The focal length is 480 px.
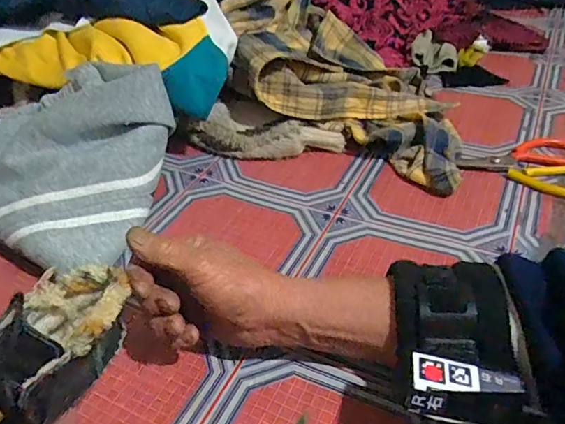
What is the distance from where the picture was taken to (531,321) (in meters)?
0.30

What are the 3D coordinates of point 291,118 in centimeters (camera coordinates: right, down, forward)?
(1.1, -10.9, 56.1)

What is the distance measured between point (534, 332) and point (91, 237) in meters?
0.37

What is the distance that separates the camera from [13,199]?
1.509 ft

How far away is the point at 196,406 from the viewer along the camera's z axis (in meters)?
0.35

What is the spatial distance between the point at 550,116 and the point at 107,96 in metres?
0.54

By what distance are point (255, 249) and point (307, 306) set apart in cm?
15.3

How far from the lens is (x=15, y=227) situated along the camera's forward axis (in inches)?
17.54

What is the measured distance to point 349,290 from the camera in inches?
13.08

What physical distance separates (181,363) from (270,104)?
0.30 meters

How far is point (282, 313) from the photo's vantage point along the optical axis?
325 mm

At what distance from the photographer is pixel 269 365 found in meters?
0.36

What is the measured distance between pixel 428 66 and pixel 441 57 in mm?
36

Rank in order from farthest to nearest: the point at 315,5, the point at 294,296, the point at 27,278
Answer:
1. the point at 315,5
2. the point at 27,278
3. the point at 294,296

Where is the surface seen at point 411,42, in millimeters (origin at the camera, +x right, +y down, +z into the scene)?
(201, -266, 747)

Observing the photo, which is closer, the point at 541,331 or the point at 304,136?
the point at 541,331

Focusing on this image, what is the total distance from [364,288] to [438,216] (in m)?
0.21

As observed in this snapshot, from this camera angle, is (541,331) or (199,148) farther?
(199,148)

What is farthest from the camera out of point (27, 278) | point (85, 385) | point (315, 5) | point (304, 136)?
point (315, 5)

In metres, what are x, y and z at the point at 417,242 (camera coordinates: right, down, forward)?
(0.127, 0.029, 0.452)

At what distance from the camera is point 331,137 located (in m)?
0.58

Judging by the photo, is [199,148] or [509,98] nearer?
[199,148]

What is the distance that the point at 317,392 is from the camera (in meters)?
0.34
